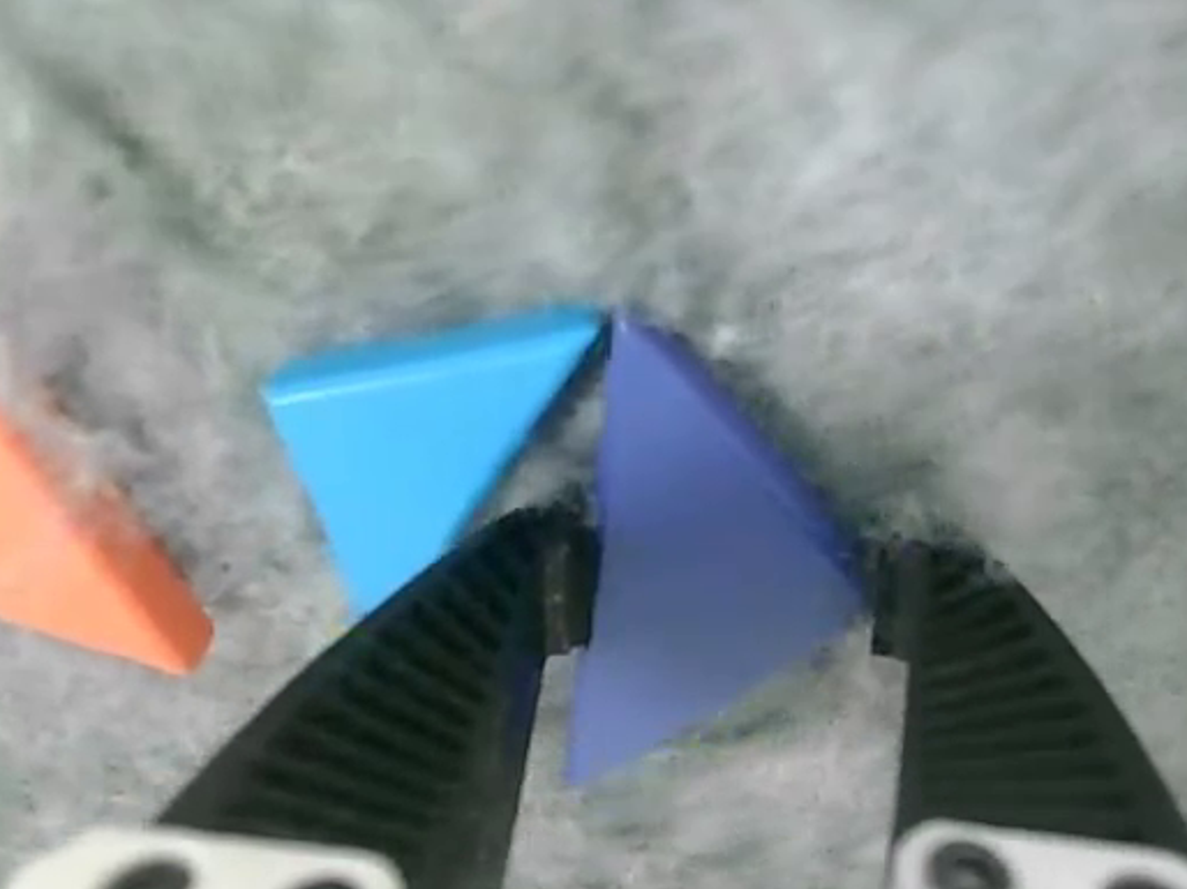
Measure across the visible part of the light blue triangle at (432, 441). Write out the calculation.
Real size ≈ 3.1 cm
Opposite edges: (308, 495), (571, 383)
Size in the image = √((571 - 308)² + (495 - 383)²) = 286 px
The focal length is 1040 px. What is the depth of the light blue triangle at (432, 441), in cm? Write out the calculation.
Depth = focal length × real size / size in the image = 1040 × 3.1 / 286 = 11.3 cm
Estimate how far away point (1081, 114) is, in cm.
9.6
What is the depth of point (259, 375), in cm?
11.2
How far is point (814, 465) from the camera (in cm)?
11.6
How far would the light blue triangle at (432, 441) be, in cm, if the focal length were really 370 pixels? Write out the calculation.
Depth = focal length × real size / size in the image = 370 × 3.1 / 286 = 4.0 cm
